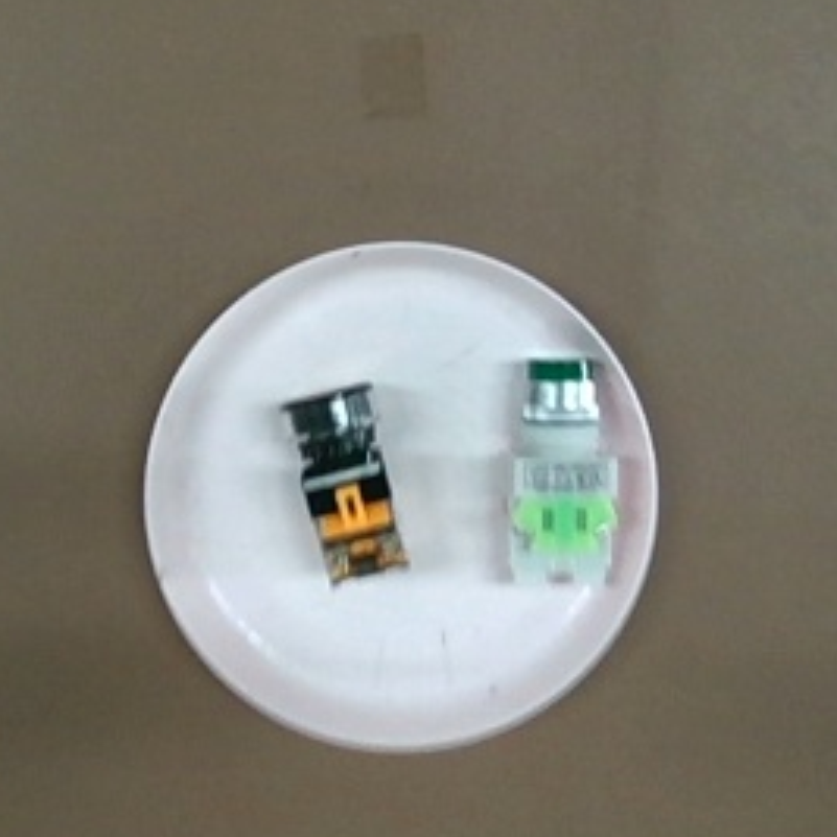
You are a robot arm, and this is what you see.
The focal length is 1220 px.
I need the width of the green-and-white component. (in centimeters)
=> 3.5 cm
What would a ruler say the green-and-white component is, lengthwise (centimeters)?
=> 8.1 cm
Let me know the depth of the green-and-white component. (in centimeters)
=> 42.6 cm
